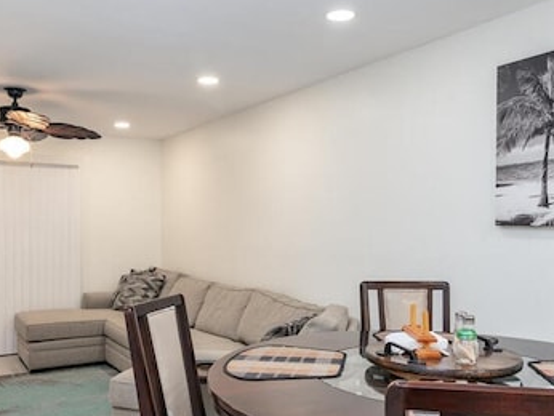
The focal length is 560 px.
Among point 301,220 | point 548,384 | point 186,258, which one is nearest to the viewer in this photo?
point 548,384

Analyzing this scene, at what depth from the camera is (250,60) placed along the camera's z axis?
363cm

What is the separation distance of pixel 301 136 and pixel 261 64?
2.56ft

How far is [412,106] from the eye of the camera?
11.2 ft

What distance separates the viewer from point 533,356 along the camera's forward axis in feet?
6.60

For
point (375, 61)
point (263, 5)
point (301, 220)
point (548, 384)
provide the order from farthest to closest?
point (301, 220) > point (375, 61) > point (263, 5) > point (548, 384)

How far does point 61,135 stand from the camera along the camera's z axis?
4297mm

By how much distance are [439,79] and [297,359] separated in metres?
2.02

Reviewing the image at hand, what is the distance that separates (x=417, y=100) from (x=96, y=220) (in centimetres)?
428

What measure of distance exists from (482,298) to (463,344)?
1.34 m

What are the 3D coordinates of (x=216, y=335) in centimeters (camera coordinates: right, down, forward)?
(-52, 110, 473)

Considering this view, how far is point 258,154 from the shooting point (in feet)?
16.1

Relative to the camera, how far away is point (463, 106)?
3130 mm

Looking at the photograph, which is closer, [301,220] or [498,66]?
[498,66]

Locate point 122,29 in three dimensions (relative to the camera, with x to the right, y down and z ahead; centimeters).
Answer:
(-84, -96, 308)

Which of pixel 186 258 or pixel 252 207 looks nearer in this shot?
pixel 252 207

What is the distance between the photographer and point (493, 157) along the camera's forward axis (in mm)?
2954

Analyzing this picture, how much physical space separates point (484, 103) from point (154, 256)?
4737 millimetres

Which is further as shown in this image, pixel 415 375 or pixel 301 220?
pixel 301 220

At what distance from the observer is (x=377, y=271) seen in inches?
143

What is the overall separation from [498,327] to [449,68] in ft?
4.80

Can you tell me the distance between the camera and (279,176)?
462 centimetres

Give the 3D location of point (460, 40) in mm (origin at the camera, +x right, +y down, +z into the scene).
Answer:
(1018, -924, 3164)
